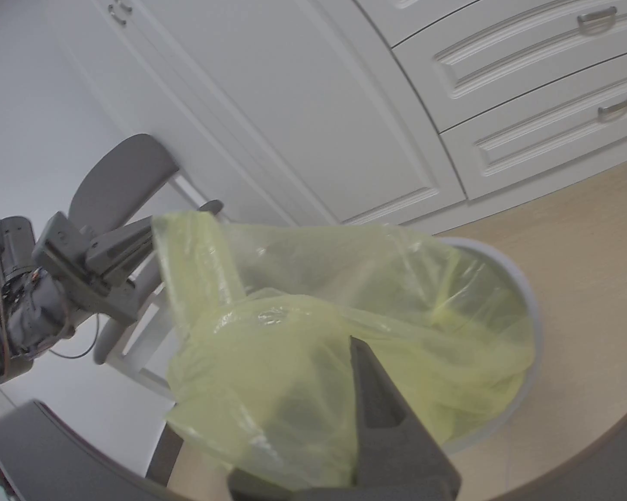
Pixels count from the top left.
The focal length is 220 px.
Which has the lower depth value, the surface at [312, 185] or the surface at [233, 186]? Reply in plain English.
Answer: Of the surface at [233, 186] and the surface at [312, 185], the one nearer the lens is the surface at [312, 185].
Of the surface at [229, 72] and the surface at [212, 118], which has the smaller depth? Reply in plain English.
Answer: Depth-wise, of the surface at [229, 72] and the surface at [212, 118], the nearer is the surface at [229, 72].
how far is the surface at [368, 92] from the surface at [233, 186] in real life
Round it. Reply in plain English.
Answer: The straight-line distance between the surface at [233, 186] and the surface at [368, 92] is 46cm.
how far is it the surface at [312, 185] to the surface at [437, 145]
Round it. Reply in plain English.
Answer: As the crow flies, the surface at [312, 185] to the surface at [437, 145] is 31cm.
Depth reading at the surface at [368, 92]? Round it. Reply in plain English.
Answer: The surface at [368, 92] has a depth from the camera of 34cm.
